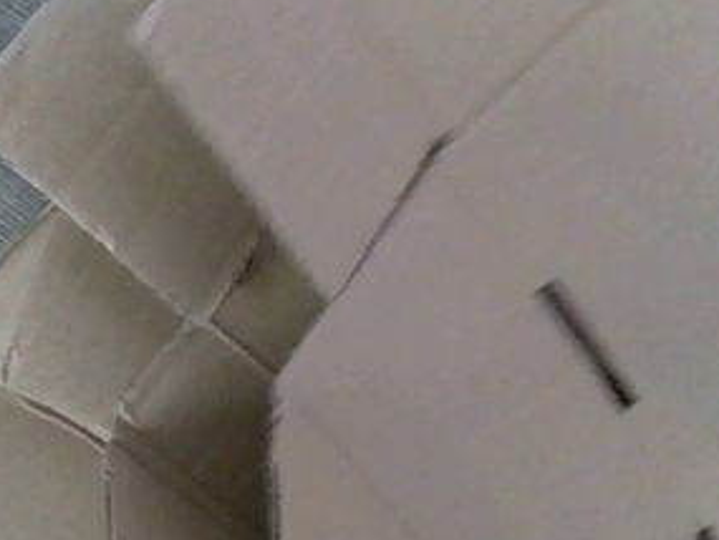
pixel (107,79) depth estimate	14.0 cm.
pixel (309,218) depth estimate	13.4 cm.
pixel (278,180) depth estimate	13.3 cm.
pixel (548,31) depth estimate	15.3 cm.
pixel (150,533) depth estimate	15.7 cm.
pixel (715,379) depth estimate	16.4 cm.
